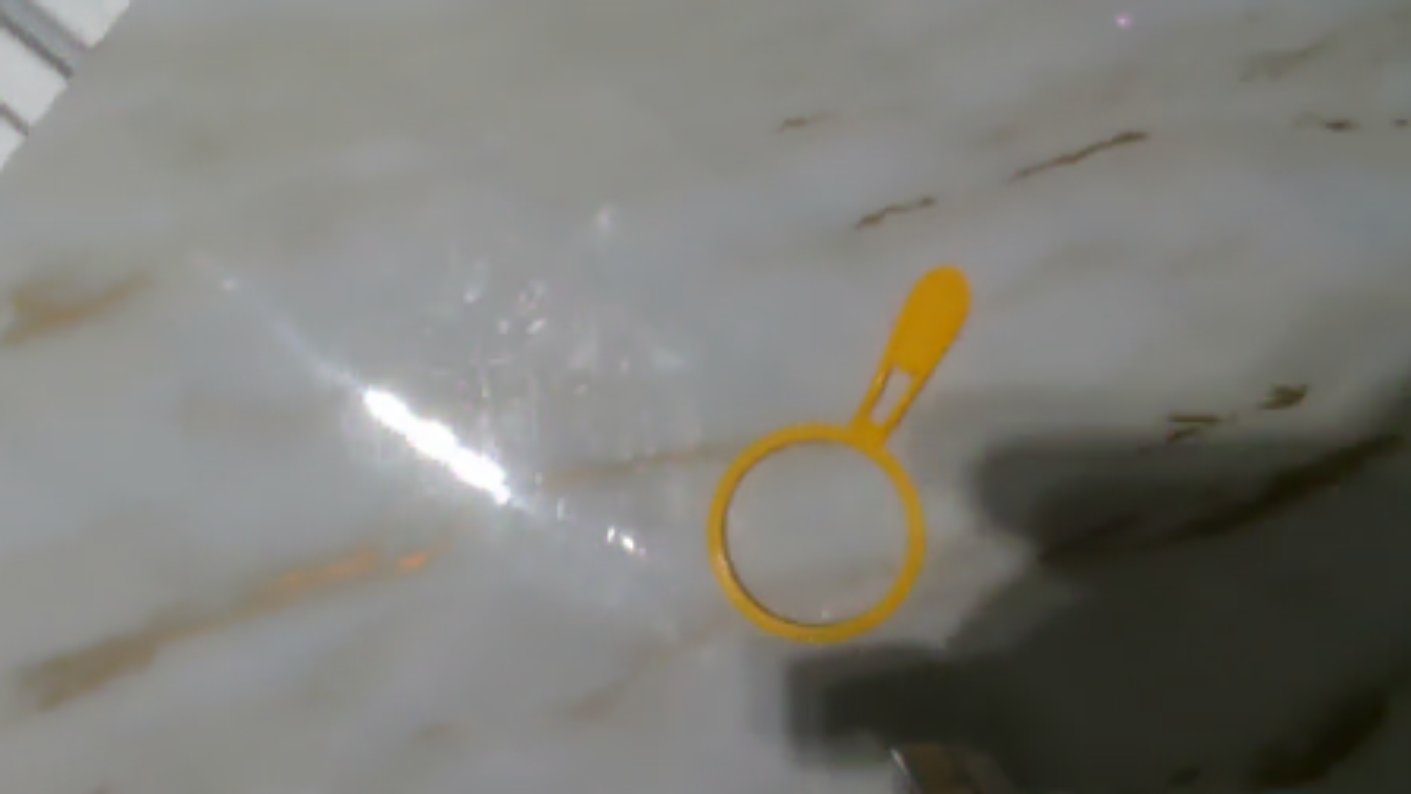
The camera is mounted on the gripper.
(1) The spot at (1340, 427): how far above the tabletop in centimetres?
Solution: Its height is 0.0 centimetres.
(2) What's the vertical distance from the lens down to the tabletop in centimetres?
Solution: It's 39.4 centimetres up.
